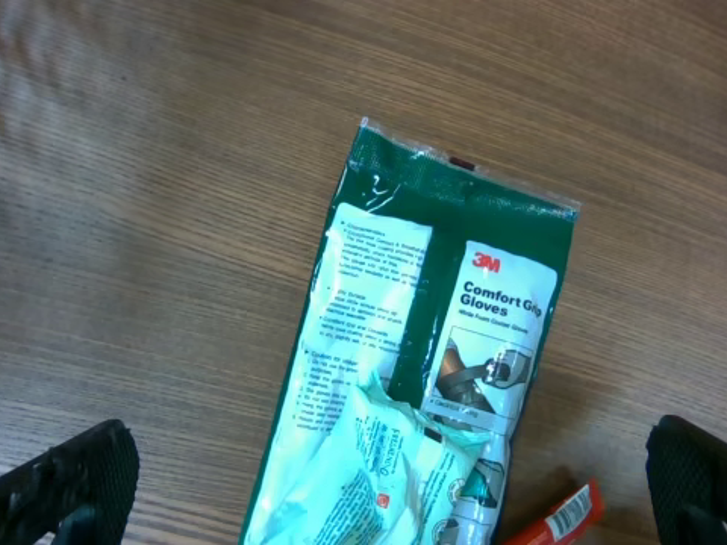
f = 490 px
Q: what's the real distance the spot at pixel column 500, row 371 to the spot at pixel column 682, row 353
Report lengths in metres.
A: 0.129 metres
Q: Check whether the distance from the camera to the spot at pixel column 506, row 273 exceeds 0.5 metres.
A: No
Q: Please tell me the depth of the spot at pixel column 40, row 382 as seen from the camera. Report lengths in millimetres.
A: 242 millimetres
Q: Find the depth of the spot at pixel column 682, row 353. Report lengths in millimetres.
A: 289 millimetres
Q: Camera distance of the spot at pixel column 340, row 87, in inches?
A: 10.8 inches
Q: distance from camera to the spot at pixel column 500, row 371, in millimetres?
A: 255 millimetres
